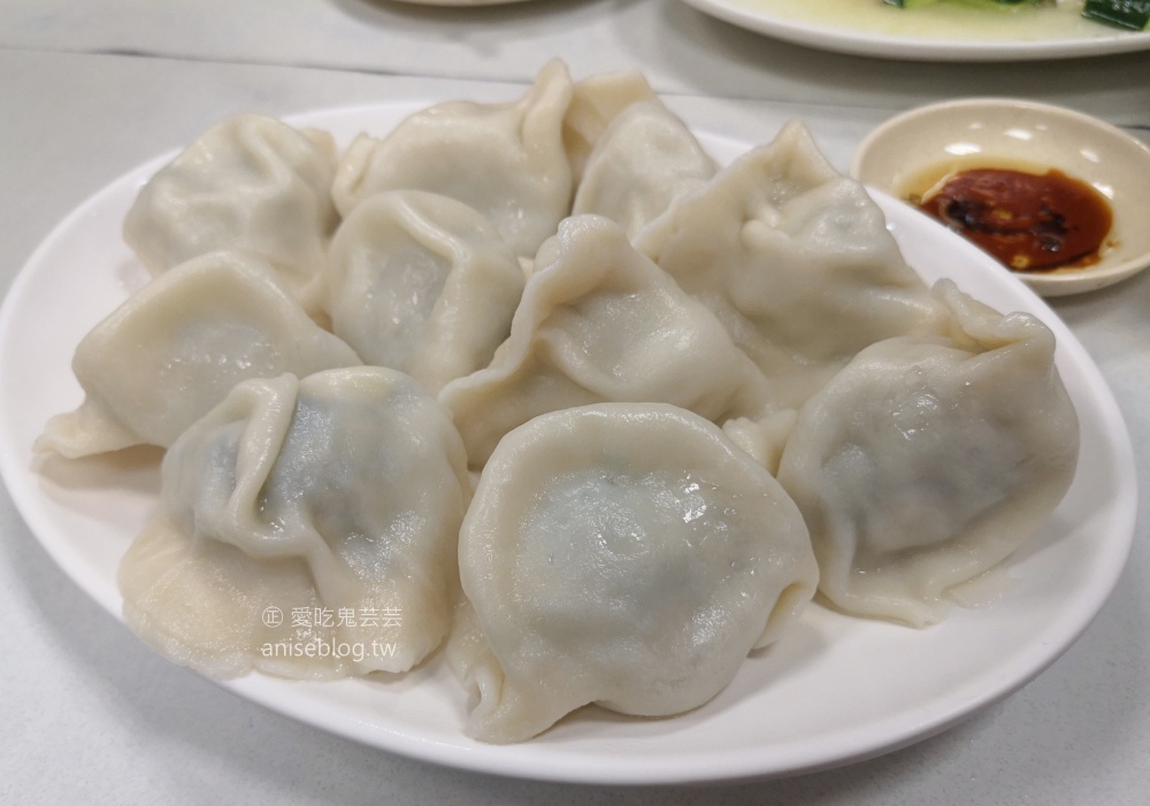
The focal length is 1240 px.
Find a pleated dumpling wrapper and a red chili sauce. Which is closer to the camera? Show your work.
Pleated dumpling wrapper: at (620, 569), depth ≈ 21.0 cm
Red chili sauce: at (1026, 216), depth ≈ 32.6 cm
Depths: 21.0 < 32.6
Closer: pleated dumpling wrapper
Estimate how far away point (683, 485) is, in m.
0.218
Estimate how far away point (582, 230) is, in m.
0.226
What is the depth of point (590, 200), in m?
0.284
